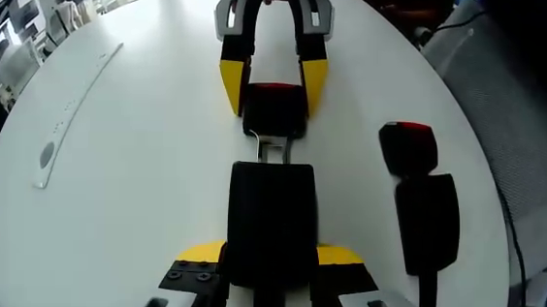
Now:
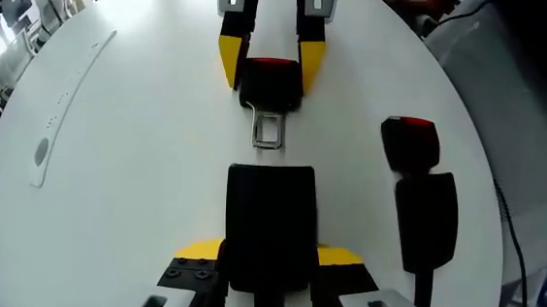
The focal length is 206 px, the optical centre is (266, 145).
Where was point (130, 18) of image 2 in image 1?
[135, 34]
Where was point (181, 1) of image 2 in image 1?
[185, 18]
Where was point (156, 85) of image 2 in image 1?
[161, 98]
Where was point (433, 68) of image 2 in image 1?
[430, 77]
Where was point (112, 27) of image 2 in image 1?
[119, 40]
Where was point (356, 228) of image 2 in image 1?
[357, 233]
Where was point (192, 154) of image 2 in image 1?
[195, 163]
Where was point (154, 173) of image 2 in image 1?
[158, 181]
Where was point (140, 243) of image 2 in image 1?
[142, 248]
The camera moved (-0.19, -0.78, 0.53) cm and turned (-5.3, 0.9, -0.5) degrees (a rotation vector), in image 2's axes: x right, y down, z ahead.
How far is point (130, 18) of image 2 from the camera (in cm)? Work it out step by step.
In image 1: (135, 34)
Lens distortion: too large to triangulate
Depth: about 28.4 cm
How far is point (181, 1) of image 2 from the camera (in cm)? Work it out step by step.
In image 1: (185, 18)
Lens distortion: too large to triangulate
Depth: about 29.9 cm
